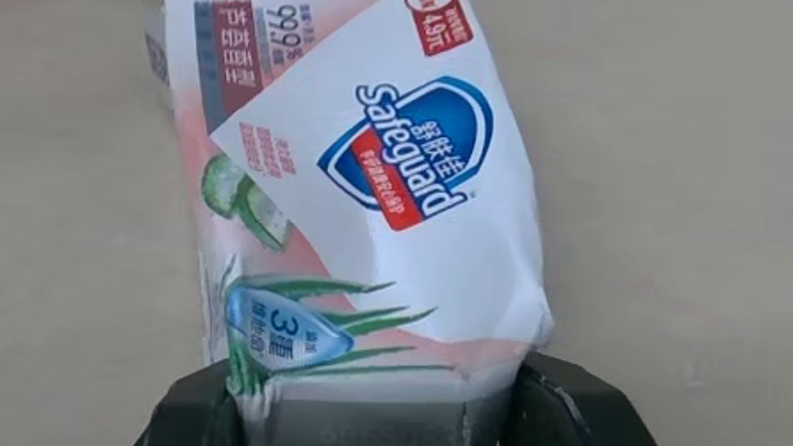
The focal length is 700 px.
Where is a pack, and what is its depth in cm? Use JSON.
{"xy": [348, 220], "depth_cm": 9.7}
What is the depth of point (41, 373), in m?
0.128
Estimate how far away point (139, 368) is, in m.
0.127
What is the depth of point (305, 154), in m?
0.107
